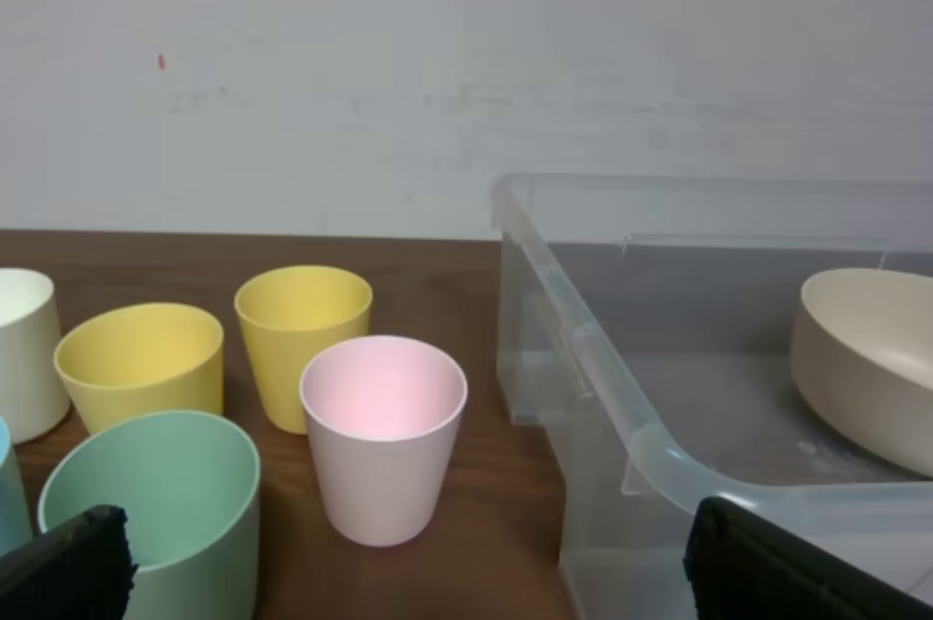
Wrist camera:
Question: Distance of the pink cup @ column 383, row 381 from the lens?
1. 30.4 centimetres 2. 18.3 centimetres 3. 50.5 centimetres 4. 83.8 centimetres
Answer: 1

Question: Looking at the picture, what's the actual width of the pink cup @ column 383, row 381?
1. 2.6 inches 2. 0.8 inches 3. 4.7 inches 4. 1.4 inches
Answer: 1

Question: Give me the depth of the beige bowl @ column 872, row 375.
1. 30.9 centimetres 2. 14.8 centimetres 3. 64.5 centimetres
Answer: 1

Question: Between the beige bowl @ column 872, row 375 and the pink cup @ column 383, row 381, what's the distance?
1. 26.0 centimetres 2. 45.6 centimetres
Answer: 1

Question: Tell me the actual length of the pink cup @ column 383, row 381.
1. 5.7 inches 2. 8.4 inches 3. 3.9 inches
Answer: 3

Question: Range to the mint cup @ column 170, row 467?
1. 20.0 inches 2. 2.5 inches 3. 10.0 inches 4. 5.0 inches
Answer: 3

